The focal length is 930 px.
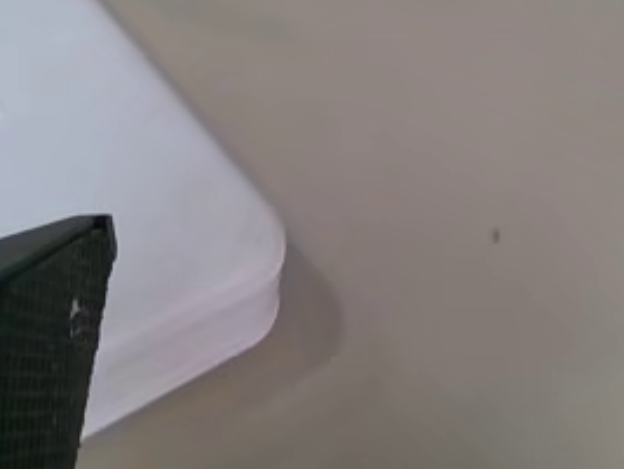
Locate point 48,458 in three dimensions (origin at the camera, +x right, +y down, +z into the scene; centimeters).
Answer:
(-2.3, 2.0, 8.5)

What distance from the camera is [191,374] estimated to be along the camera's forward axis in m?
0.216

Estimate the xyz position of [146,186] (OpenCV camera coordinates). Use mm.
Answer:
(-40, -12, 227)

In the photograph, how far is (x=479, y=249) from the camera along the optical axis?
0.241 m

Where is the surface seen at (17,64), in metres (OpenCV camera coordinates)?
(-0.079, -0.046, 0.250)

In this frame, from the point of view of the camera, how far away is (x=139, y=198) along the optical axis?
22.4 cm

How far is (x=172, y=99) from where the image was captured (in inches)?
9.74

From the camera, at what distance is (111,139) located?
0.236 meters

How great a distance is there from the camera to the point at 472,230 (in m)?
0.246

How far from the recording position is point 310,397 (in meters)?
0.214

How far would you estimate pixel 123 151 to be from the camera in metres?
0.234

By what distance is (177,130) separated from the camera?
0.240 m
